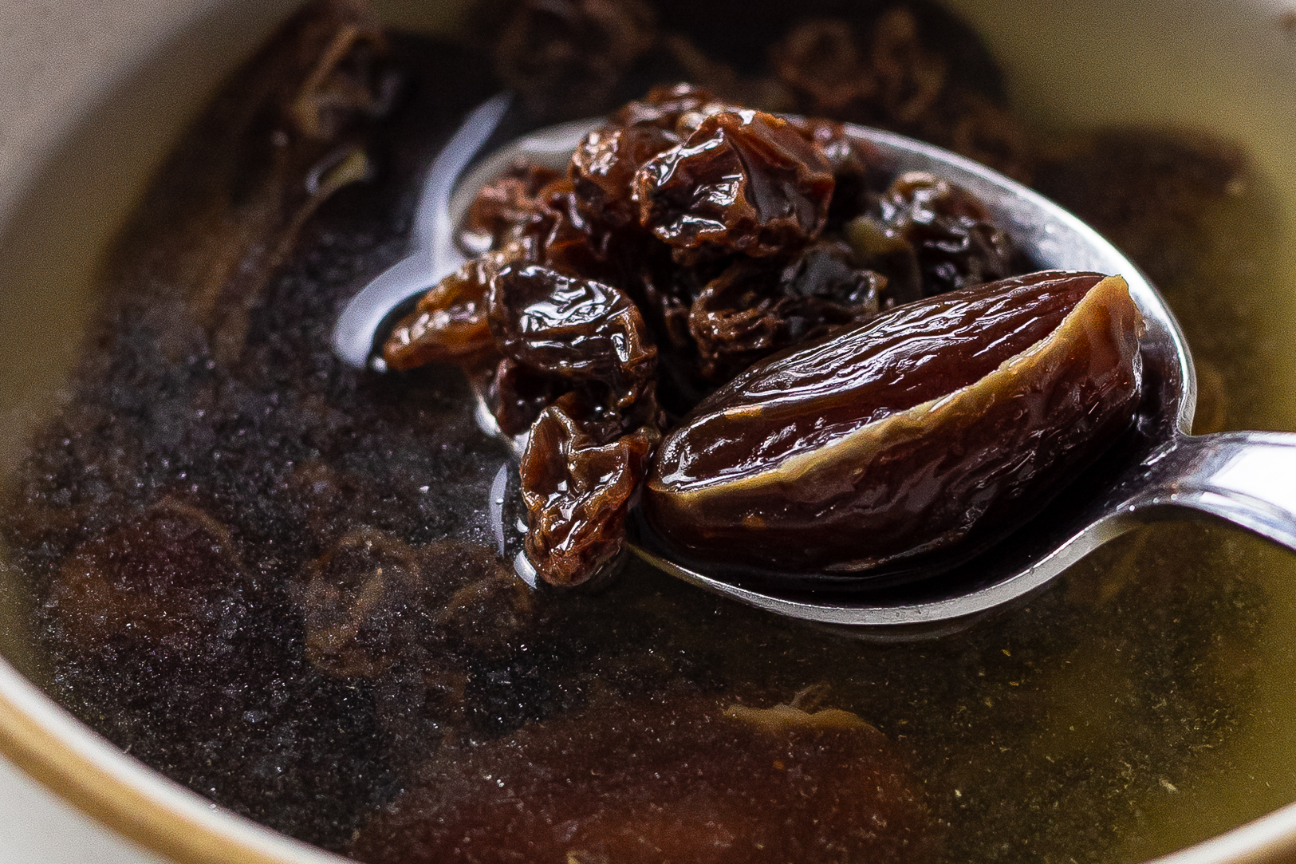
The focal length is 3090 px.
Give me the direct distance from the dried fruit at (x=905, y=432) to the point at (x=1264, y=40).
7.5 centimeters
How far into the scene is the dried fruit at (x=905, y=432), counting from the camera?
22.2 centimeters
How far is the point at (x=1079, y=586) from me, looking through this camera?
23.4 centimeters
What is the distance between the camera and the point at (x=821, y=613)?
23.1 centimeters
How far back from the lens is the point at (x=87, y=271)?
25.2 centimeters
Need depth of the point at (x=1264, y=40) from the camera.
27.8 centimeters
